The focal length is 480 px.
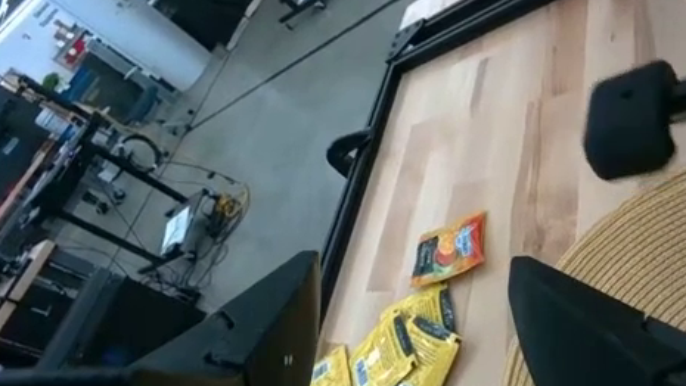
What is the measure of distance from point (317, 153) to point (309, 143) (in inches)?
7.31

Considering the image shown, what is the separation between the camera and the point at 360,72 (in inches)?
115.98

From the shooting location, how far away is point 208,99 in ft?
17.226

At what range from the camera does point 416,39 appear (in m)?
0.671

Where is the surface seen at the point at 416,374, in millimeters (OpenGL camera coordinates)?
(59, -145, -376)

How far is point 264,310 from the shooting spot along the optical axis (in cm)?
7.7

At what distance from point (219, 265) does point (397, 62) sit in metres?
2.479

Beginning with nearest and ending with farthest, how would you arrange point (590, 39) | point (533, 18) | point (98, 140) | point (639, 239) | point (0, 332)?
point (639, 239) < point (590, 39) < point (533, 18) < point (0, 332) < point (98, 140)

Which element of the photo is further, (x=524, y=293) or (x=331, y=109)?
(x=331, y=109)

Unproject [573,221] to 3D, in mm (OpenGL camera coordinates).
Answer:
(177, -22, -354)

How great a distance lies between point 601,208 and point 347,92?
2681mm

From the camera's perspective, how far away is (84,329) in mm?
2414

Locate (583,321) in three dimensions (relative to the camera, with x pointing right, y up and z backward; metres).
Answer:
(0.038, -0.021, -0.073)

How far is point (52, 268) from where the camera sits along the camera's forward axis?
2624 millimetres

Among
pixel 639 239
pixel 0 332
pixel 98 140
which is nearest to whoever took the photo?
pixel 639 239

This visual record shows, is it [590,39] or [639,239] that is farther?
[590,39]

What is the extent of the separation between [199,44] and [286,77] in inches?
87.66

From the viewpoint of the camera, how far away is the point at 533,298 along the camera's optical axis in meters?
0.090

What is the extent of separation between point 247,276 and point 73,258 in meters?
0.939

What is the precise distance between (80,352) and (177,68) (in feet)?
12.993

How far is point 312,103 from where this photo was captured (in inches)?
128.12

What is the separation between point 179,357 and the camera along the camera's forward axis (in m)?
0.063
